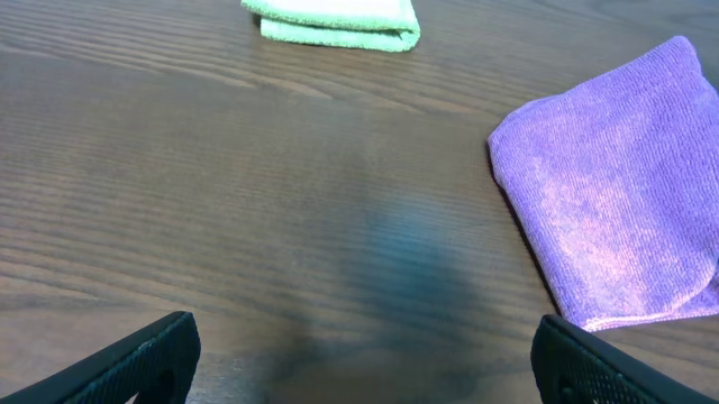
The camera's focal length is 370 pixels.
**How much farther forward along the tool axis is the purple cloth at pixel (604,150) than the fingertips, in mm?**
170

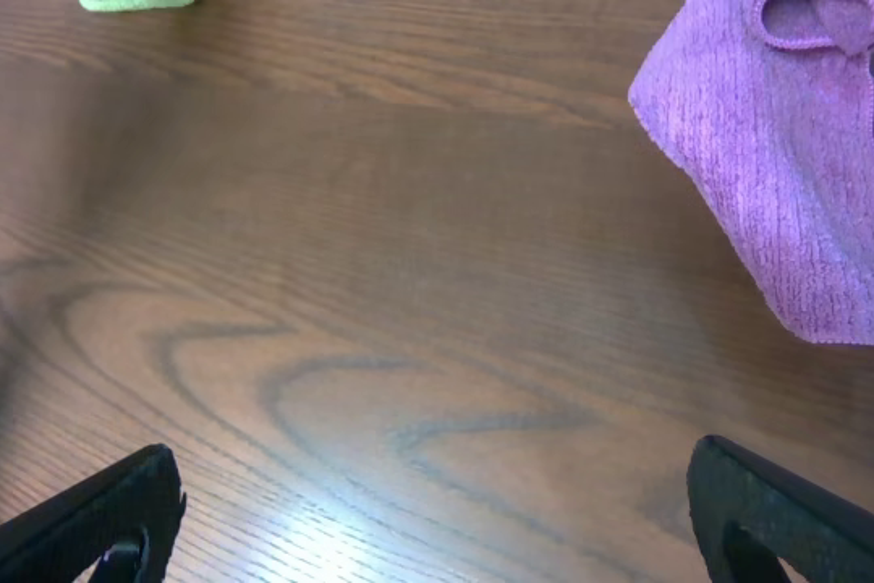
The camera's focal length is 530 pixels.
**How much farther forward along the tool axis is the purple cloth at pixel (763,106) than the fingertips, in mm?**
193

